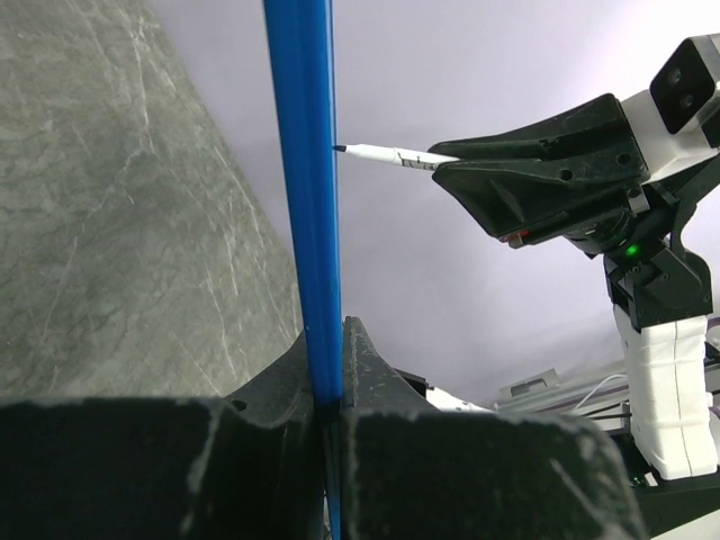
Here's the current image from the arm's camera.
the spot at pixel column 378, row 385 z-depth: 0.087 metres
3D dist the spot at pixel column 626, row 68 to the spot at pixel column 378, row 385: 0.660 metres
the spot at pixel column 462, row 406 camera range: 0.467 metres
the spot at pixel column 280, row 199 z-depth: 0.687 metres
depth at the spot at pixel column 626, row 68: 0.568 metres
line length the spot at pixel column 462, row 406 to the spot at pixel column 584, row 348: 0.394 metres
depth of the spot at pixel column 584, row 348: 0.748 metres
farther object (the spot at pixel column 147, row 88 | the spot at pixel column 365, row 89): The spot at pixel column 365, row 89
